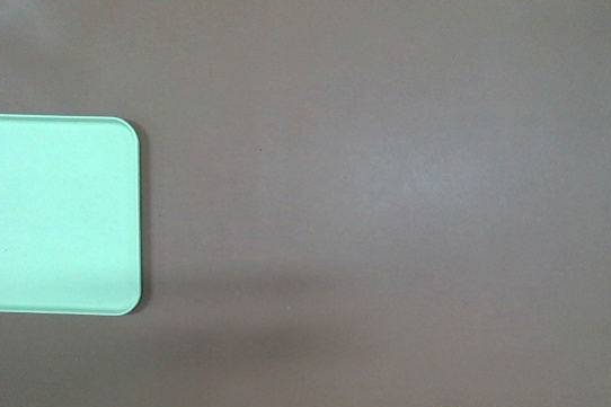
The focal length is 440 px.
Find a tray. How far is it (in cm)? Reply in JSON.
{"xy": [56, 196], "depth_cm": 58.8}
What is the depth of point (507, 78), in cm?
56.0
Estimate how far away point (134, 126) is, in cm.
57.8
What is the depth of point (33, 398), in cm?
62.3
